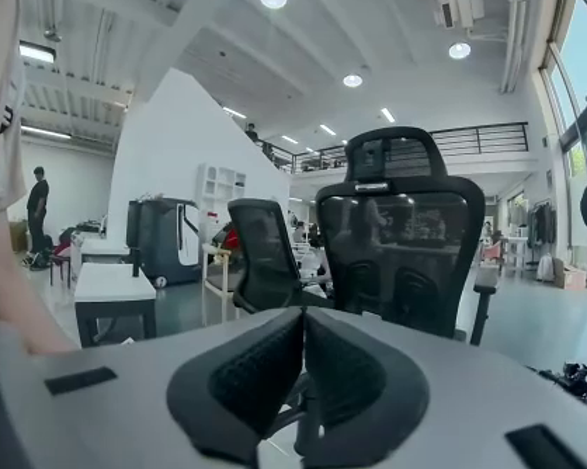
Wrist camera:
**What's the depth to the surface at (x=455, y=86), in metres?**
3.653 metres

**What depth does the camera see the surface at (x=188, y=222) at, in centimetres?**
253.5 centimetres

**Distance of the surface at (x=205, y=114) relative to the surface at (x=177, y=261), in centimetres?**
279.1 centimetres

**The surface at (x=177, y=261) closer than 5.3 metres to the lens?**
Yes

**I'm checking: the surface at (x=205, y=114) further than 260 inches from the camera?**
No

